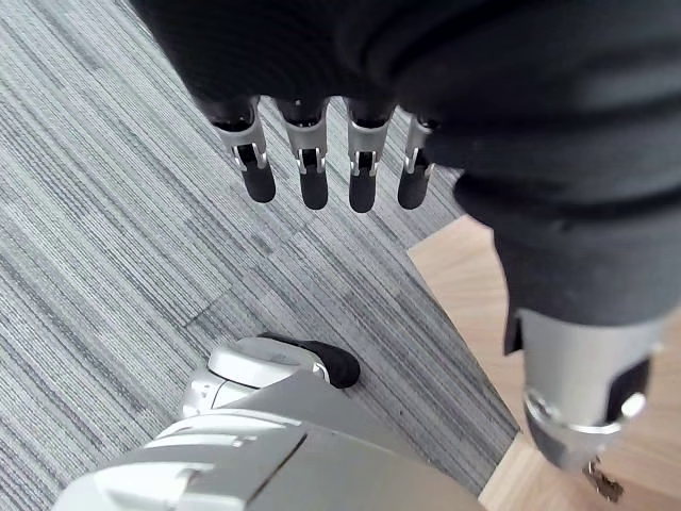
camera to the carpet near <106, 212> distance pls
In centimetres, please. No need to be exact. Approx. 53 cm.
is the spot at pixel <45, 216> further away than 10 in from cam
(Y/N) Y.
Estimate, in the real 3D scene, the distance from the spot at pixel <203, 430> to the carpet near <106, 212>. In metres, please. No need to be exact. Approx. 0.54 m.
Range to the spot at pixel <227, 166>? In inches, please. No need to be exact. Approx. 24 in.
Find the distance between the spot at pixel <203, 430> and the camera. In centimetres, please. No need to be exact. Approx. 14 cm.
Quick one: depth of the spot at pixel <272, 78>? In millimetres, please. Approx. 62 mm.
